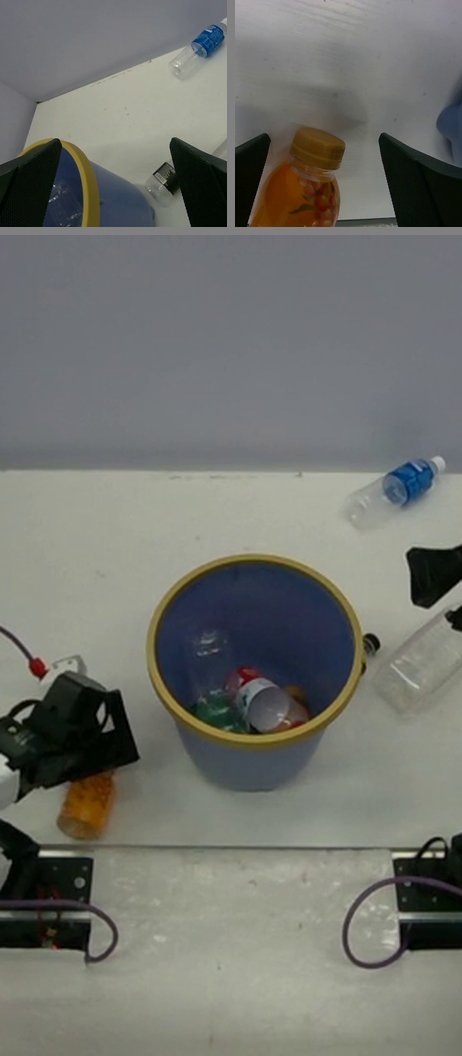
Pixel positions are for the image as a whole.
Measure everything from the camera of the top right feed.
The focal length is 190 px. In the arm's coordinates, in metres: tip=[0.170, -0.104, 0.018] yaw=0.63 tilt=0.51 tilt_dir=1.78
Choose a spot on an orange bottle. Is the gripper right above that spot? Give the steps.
Orange bottle: pixel (305, 194)
Spot straight below the gripper: (321, 145)
Error right in the picture: about -0.017 m
Error up in the picture: about -0.017 m
Picture right, in the arm's axes = (cos(yaw), sin(yaw)) = (cos(0.63), sin(0.63)) = (0.808, 0.589)
Picture up, in the arm's axes = (-sin(yaw), cos(yaw)) = (-0.589, 0.808)
Move = error right * picture right + error up * picture up = -0.017 * (0.808, 0.589) + (-0.017) * (-0.589, 0.808) = (-0.004, -0.024) m
Goal = tip + move = (0.170, -0.104) + (-0.004, -0.024) = (0.166, -0.128) m
Length of the move = sqrt((-0.004)^2 + (-0.024)^2) = 0.024 m
Lined up (within 0.02 m)? 0.024 >= 0.02, so no
